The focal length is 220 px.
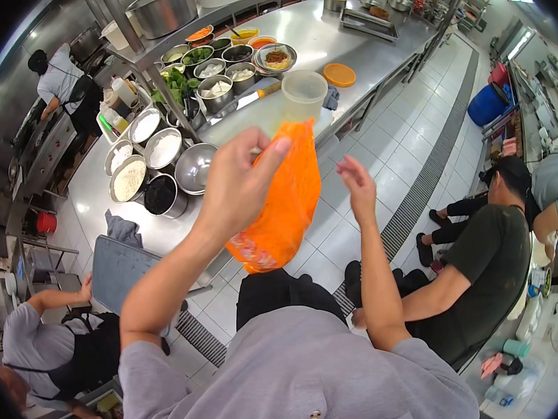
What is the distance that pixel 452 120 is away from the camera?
5.767 ft

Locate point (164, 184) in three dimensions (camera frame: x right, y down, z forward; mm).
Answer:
(-353, -79, 593)

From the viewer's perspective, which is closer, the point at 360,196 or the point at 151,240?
the point at 360,196

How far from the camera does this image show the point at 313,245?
58.34 inches

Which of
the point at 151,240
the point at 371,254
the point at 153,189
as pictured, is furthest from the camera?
the point at 151,240

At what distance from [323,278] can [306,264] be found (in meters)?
0.16

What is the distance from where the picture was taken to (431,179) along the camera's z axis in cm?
161.3

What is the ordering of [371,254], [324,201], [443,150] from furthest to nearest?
[443,150] > [324,201] > [371,254]

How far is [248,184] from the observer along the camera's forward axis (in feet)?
0.65

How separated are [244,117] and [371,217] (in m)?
0.59

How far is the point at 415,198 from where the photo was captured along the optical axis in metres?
1.58

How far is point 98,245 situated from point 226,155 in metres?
0.68

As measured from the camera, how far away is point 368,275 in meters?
0.42

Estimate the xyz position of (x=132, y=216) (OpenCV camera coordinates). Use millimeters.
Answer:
(-589, 21, 714)

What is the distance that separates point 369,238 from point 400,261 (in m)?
1.27

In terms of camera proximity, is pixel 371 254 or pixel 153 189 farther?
pixel 153 189

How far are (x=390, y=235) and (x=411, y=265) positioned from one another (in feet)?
1.00

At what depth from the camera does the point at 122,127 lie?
678 millimetres

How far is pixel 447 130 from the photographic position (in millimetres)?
1745

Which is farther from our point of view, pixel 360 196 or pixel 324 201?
pixel 324 201

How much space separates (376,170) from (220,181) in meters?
1.73

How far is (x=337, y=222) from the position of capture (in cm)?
154.5

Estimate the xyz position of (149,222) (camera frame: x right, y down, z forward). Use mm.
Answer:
(-489, 43, 702)
